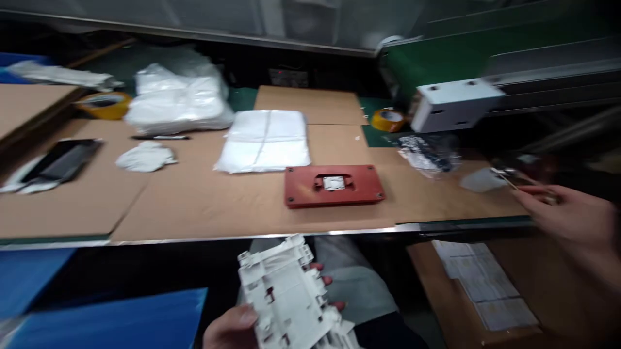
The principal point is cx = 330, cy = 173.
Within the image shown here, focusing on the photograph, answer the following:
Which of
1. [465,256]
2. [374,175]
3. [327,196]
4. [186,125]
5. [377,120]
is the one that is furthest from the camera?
[465,256]

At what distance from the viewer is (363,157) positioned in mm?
457

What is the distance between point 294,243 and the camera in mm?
225

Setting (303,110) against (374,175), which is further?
(303,110)

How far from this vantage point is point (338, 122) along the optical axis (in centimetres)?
54.8

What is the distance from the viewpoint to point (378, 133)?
540 mm

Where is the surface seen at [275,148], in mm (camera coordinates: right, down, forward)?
(-149, -91, 424)

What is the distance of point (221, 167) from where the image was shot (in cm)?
37.6

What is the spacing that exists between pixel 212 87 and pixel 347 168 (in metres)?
0.558

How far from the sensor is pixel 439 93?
258 millimetres

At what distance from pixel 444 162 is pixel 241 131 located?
0.590 meters

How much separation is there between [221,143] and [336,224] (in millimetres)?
406

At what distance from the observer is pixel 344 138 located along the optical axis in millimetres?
503

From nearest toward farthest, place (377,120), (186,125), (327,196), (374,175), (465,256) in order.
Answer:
(327,196)
(374,175)
(186,125)
(377,120)
(465,256)

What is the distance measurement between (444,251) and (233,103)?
114.1cm

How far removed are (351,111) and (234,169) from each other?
494mm

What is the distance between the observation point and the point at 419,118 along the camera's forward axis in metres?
0.294

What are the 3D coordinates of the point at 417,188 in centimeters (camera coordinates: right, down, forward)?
(23.2, 5.3, 41.5)

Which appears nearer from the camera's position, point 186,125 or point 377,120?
point 186,125

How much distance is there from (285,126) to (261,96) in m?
0.234

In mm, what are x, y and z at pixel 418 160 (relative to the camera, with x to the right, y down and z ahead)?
(259, -51, 457)

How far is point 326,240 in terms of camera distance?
0.495 m

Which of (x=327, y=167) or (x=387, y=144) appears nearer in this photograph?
(x=327, y=167)
